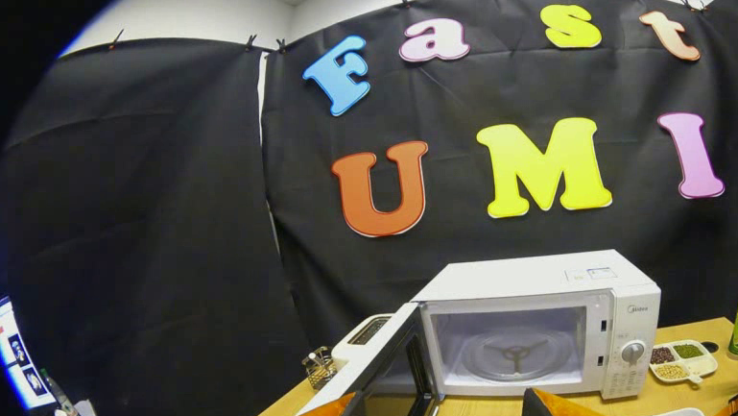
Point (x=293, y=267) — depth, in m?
1.036 m.
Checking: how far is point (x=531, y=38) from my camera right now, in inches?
28.8 in.
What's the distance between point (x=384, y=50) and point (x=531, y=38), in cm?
47.1 cm.
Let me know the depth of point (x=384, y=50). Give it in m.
0.933 m.
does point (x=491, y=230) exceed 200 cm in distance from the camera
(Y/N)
N.
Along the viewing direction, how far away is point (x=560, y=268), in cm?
46.9 cm.
